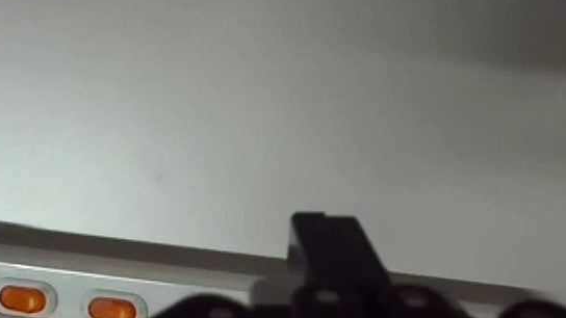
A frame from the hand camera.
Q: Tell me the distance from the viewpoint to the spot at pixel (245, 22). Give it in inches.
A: 14.3
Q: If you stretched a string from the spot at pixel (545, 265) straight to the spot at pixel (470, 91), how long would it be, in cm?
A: 9.2
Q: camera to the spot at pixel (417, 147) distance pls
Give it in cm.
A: 37.3
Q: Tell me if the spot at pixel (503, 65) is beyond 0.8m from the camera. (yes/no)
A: No.
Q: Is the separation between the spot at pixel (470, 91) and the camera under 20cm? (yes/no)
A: No.
